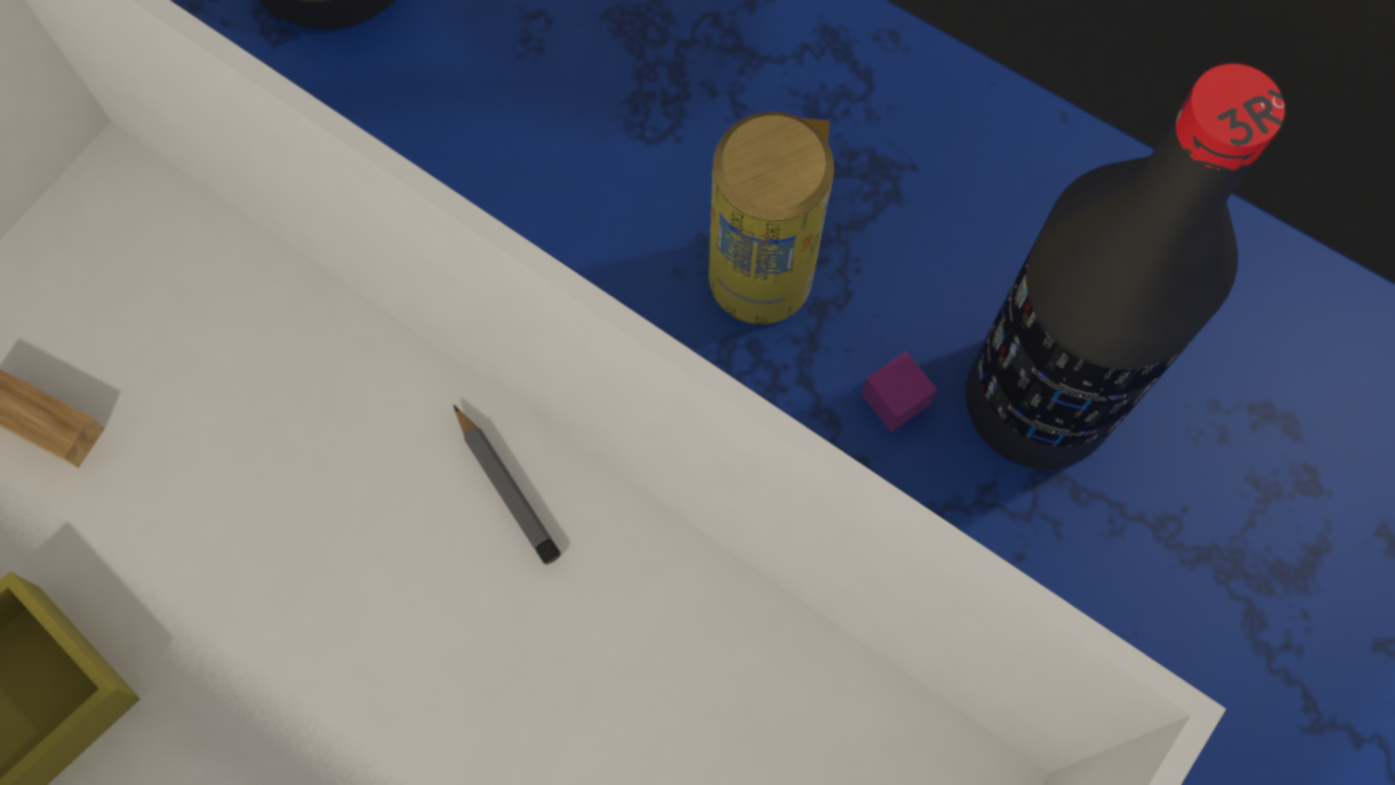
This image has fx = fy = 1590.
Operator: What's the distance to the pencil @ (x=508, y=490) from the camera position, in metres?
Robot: 0.769
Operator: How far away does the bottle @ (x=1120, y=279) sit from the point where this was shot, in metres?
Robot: 0.594
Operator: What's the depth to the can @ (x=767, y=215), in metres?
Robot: 0.686
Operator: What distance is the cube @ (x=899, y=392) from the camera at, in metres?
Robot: 0.774
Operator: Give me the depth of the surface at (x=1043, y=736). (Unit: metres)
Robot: 0.687
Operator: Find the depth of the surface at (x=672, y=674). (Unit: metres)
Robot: 0.751
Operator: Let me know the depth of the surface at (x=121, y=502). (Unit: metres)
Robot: 0.776
